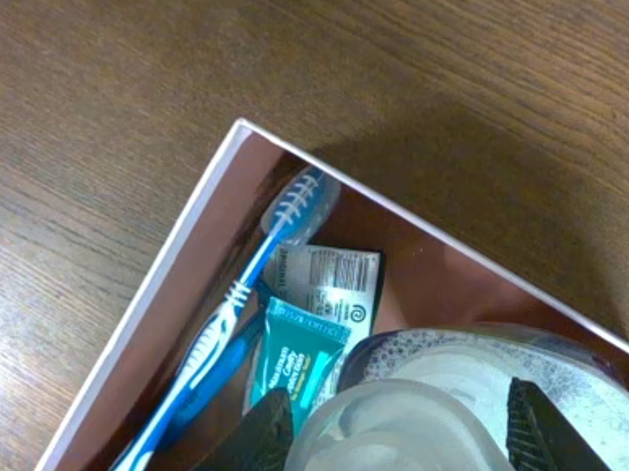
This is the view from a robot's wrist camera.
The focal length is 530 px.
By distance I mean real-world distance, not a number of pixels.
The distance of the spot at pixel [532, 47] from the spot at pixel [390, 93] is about 7.2 centimeters.
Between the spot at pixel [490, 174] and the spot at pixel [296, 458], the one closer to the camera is the spot at pixel [296, 458].
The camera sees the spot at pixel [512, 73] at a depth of 24.6 centimeters.
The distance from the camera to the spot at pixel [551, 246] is 24.5 centimeters.
